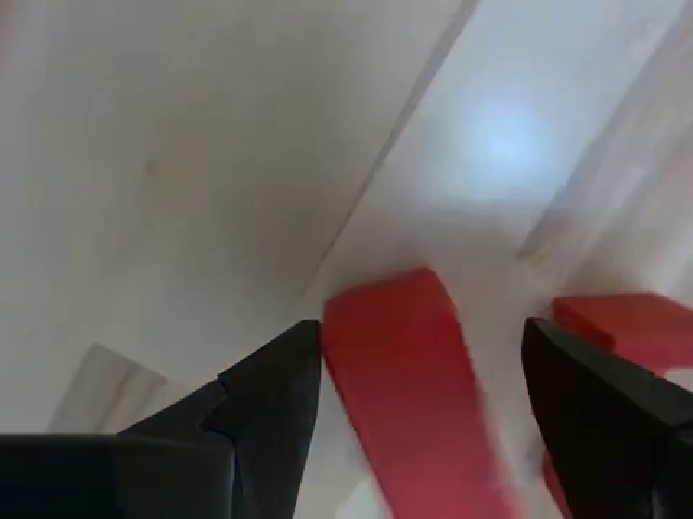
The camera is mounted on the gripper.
1. What's the depth to the red block @ (396, 355)? Tell me briefly.
From the lens, the red block @ (396, 355) is about 4.0 in away.
